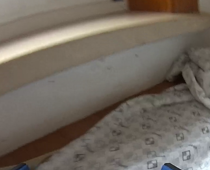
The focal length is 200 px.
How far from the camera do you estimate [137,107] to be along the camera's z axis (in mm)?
257

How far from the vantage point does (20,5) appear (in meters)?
0.260

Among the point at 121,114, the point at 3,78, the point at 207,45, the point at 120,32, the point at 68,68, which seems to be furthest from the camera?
the point at 207,45

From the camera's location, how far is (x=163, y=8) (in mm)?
313

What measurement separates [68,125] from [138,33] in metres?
0.142

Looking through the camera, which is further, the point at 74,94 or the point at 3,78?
the point at 74,94

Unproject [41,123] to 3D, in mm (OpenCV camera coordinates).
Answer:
(-75, 45, 231)

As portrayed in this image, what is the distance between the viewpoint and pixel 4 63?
147mm

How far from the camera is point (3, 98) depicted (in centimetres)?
19.3

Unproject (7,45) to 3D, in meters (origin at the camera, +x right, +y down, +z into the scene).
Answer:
(-0.109, -0.048, 0.211)

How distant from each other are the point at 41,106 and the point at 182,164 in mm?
162

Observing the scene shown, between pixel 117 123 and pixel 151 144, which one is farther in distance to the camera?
pixel 117 123

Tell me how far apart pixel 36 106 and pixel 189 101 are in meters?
0.201

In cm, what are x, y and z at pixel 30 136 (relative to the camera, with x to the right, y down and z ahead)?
(-8.8, 5.9, 22.5)

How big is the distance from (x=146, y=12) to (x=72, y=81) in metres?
0.185

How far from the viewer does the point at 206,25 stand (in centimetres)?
31.4

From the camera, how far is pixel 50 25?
29.8cm

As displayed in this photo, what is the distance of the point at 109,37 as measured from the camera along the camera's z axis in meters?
0.203

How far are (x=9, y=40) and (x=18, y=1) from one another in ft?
0.203

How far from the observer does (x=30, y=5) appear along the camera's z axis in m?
0.269

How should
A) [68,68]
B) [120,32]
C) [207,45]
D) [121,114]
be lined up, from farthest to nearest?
[207,45], [121,114], [120,32], [68,68]

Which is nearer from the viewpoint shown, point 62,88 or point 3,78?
point 3,78

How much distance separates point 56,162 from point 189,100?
0.196 m
